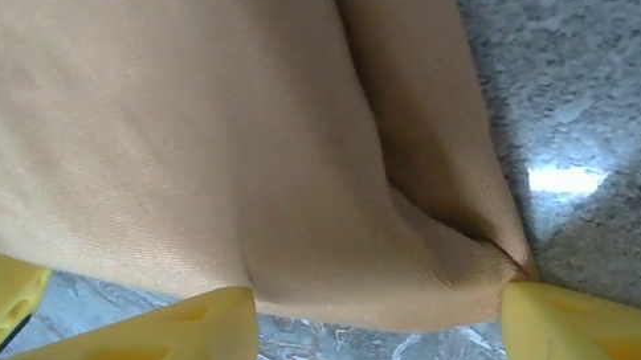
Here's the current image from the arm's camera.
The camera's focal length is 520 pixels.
**Question:** Which way must you shift to be aligned with the fabric seen at (213, 85): left or right?
**Answer:** Left

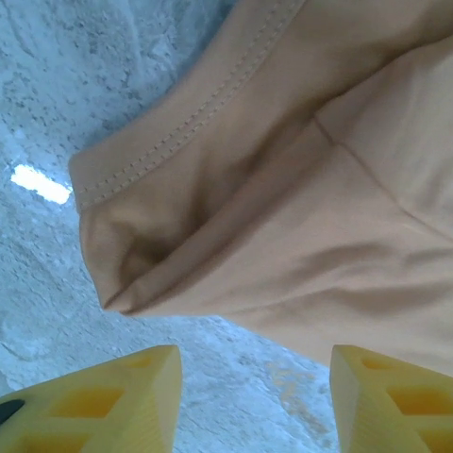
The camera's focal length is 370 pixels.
**Question:** Which way must you shift to be aligned with the cloth seen at (336, 184): left or right?
**Answer:** Right

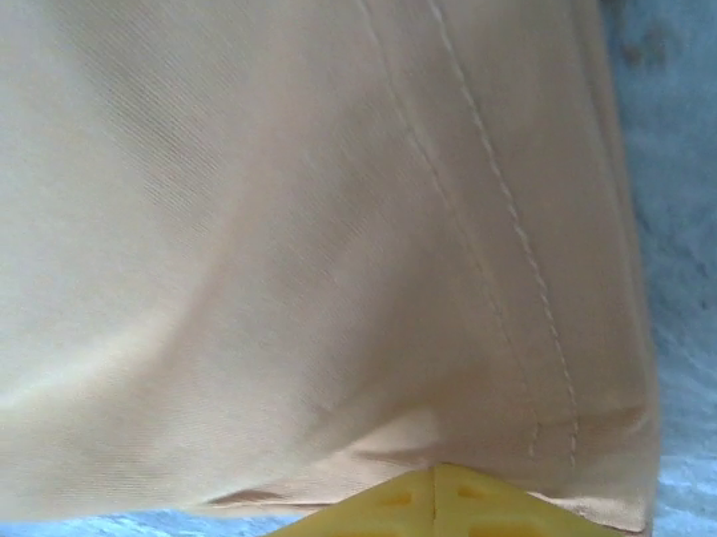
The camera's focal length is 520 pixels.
**Question:** Which way must you shift to be aligned with the cloth seen at (321, 250): left or right?
**Answer:** Left

